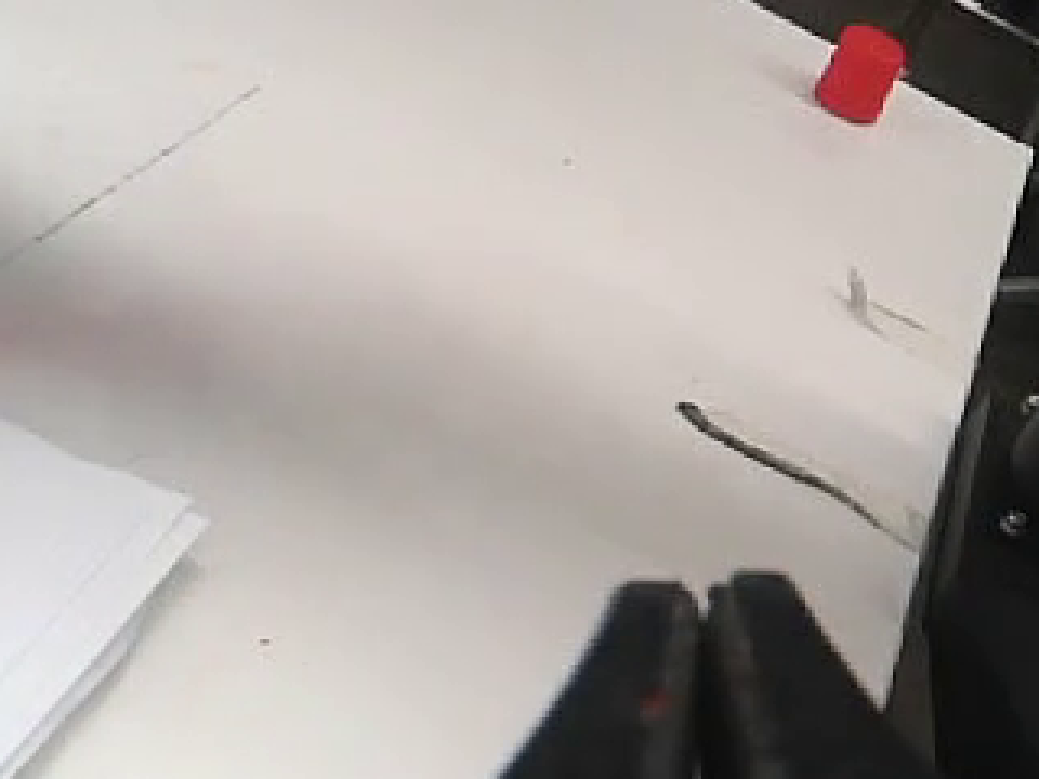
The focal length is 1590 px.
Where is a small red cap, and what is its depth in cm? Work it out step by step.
Position in the image: (868, 60)
Edges: (841, 116), (881, 34)
Size in the image = √((881 − 841)² + (116 − 34)²) = 91 px
Actual size ≈ 4.2 cm
Depth = focal length × actual size / size in the image = 1590 × 4.2 / 91 = 73.4 cm
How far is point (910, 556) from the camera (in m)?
0.528
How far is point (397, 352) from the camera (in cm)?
50.9
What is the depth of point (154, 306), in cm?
48.3
